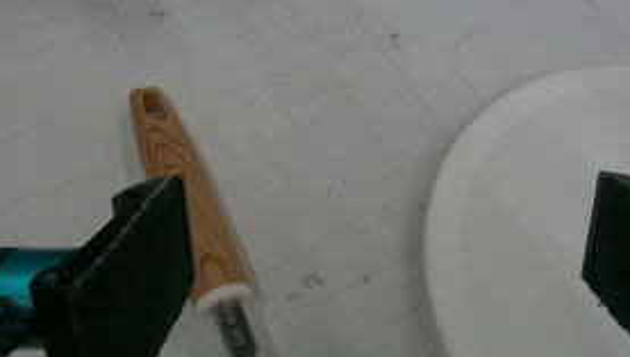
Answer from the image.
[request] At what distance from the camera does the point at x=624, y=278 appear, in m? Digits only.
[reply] 0.087
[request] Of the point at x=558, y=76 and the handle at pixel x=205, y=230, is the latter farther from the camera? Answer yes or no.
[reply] no
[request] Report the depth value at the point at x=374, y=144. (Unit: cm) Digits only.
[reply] 23.0
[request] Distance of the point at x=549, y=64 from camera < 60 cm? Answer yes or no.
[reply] yes
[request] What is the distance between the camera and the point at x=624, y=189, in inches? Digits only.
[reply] 3.4
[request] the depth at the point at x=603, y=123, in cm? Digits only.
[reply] 21.4
